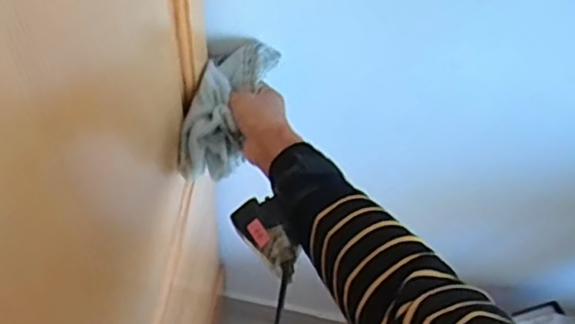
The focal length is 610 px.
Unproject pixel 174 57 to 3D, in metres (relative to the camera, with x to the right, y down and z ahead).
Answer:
(-0.108, -0.099, 0.568)

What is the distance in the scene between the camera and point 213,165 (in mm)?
627

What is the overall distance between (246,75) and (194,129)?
0.273 ft

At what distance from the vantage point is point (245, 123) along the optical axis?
582 millimetres

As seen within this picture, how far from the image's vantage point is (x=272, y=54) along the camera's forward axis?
671 mm

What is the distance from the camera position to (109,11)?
356 mm

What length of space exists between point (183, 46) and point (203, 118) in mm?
80

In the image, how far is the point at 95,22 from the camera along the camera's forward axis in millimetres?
338

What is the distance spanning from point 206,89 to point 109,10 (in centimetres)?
27.7

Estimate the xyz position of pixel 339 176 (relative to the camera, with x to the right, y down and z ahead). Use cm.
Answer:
(4.2, 1.2, 53.4)

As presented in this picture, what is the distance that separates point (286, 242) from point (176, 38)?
0.216 metres

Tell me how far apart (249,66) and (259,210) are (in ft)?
0.614

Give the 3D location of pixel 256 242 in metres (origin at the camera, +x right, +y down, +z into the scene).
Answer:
(-0.028, 0.069, 0.529)

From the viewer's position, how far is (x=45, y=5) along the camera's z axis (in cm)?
27.7

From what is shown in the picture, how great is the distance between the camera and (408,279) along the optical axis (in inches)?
16.57

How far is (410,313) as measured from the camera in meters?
0.389

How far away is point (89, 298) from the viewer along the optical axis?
1.370 feet

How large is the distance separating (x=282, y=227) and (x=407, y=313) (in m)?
0.153
